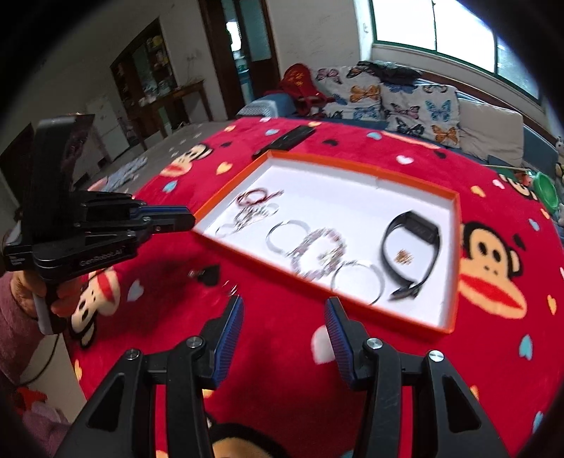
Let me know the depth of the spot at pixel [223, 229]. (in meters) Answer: approximately 0.273 meters
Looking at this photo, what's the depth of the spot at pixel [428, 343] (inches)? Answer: approximately 5.5 inches
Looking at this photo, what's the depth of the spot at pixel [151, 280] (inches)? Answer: approximately 9.2 inches
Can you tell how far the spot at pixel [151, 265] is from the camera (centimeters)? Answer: approximately 25.0 centimeters
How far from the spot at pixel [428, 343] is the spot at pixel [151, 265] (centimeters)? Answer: approximately 32.6 centimeters
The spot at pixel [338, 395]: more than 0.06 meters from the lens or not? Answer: yep
